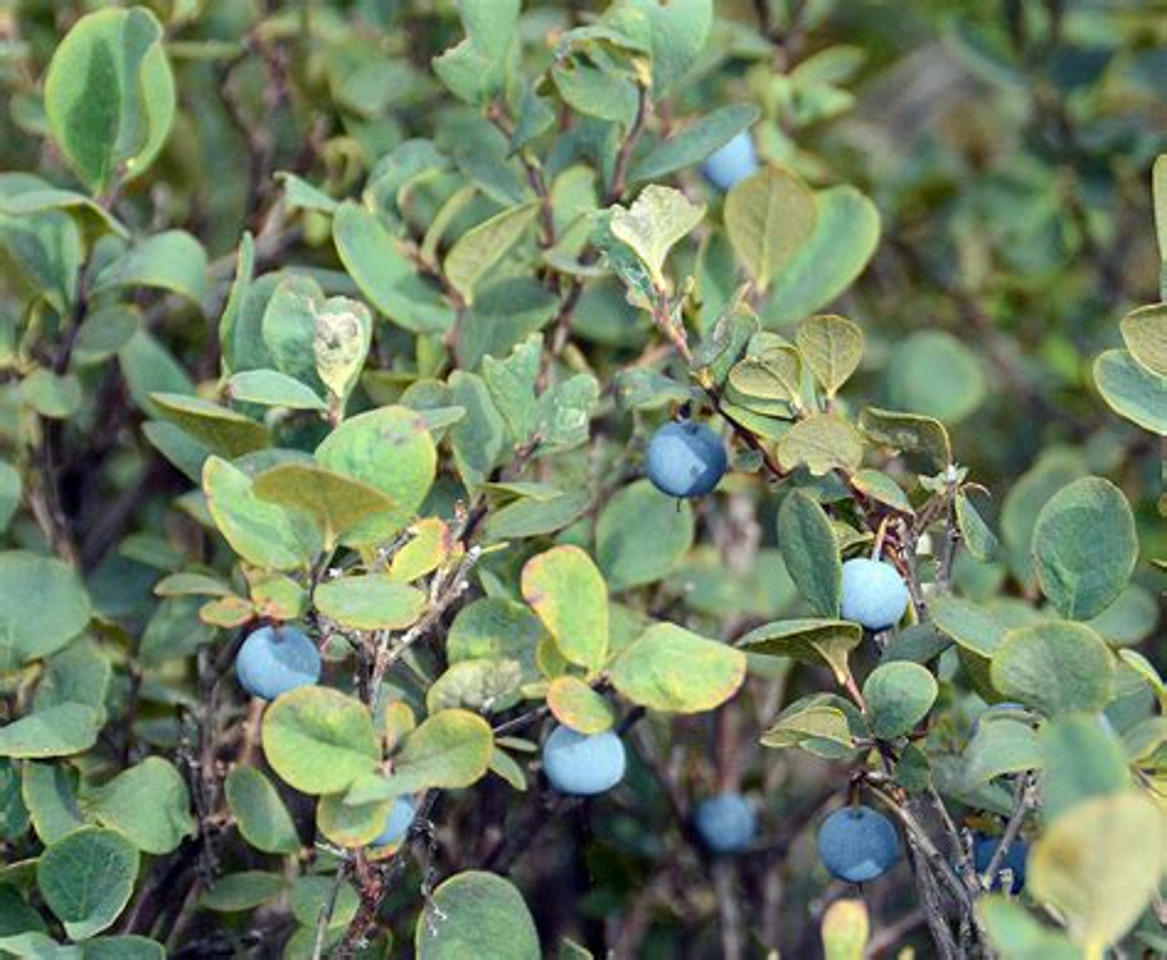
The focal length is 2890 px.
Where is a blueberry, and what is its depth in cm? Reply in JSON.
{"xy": [276, 663], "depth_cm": 26.0}
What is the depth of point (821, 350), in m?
0.266
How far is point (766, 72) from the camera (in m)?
0.375
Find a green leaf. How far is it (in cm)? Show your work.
Location: (109, 94)
Edges: (99, 193), (119, 11)
Size in pixels = √((119 - 99)² + (193 - 11)²) = 183 px
Physical size ≈ 2.0 cm
Distance = focal length × physical size / size in pixels = 2890 × 2.0 / 183 = 31.6 cm
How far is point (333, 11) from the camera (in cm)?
39.5
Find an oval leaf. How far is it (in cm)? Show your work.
Location: (1084, 547)
Edges: (1077, 619), (1094, 478)
Size in pixels = √((1094 - 1077)² + (619 - 478)²) = 142 px
Physical size ≈ 1.3 cm
Distance = focal length × physical size / size in pixels = 2890 × 1.3 / 142 = 26.5 cm
